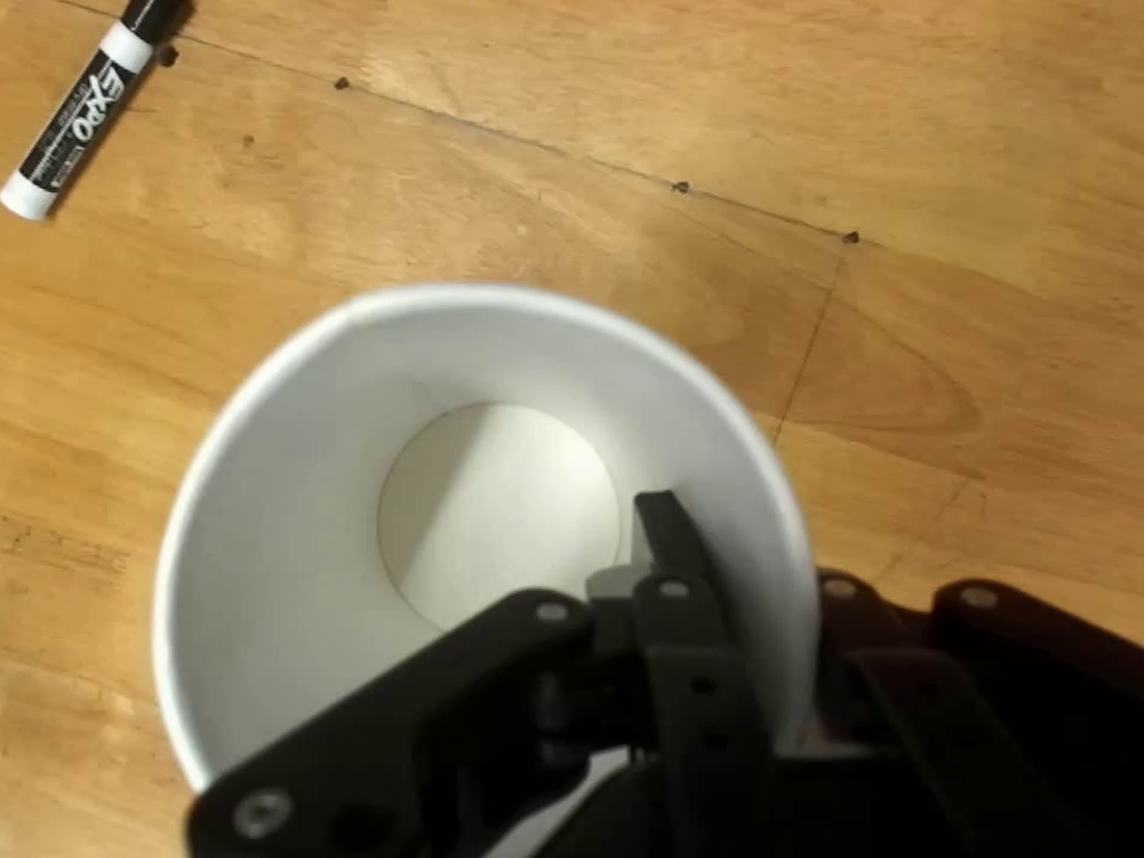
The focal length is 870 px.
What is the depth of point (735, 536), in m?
0.141
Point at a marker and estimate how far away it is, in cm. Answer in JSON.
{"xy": [126, 49], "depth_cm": 35.4}
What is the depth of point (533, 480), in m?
0.211
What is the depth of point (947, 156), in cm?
33.0
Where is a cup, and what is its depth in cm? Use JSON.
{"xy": [434, 451], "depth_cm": 21.2}
